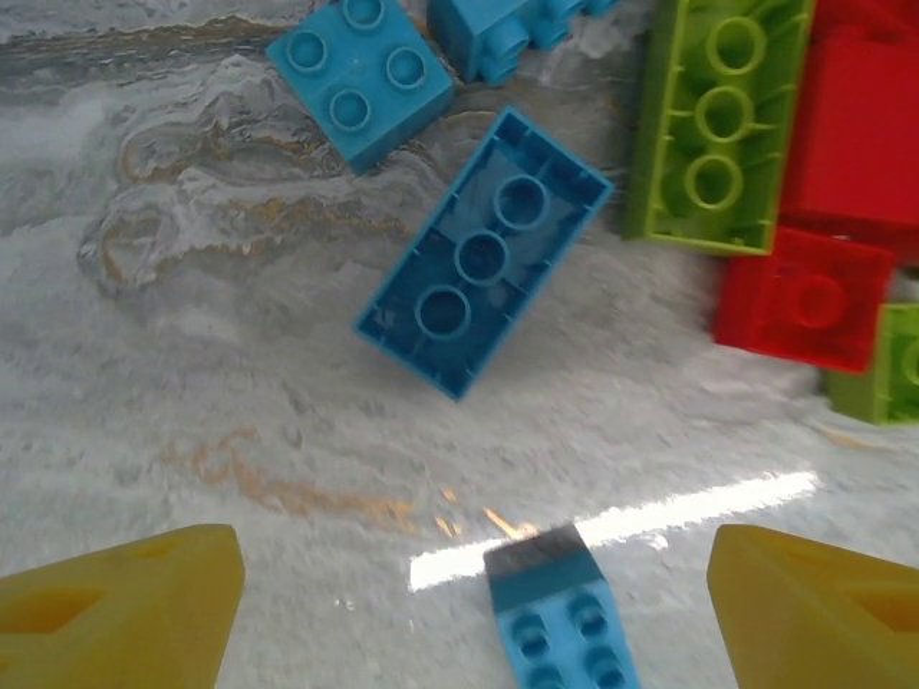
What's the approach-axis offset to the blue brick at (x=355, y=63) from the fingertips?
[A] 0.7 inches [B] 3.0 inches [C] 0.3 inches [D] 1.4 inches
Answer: [B] 3.0 inches
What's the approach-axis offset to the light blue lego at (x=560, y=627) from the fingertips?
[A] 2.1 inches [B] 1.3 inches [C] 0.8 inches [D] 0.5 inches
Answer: [B] 1.3 inches
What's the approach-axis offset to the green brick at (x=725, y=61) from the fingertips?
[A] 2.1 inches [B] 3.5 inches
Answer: [B] 3.5 inches
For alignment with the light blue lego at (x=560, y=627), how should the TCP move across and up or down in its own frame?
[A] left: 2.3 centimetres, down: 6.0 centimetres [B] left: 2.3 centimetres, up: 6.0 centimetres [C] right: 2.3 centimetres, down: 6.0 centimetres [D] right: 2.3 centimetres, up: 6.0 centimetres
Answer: [C] right: 2.3 centimetres, down: 6.0 centimetres
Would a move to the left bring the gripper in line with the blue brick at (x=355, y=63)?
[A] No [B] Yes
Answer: [B] Yes
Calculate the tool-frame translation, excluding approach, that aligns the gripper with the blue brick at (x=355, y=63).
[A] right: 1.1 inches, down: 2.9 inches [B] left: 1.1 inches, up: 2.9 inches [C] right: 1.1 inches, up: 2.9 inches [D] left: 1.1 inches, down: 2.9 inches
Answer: [B] left: 1.1 inches, up: 2.9 inches
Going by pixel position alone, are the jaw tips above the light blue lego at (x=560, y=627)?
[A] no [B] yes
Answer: [B] yes
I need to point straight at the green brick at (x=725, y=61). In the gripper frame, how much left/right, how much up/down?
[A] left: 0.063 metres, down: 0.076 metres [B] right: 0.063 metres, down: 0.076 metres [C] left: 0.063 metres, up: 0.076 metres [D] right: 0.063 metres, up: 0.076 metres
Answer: [D] right: 0.063 metres, up: 0.076 metres
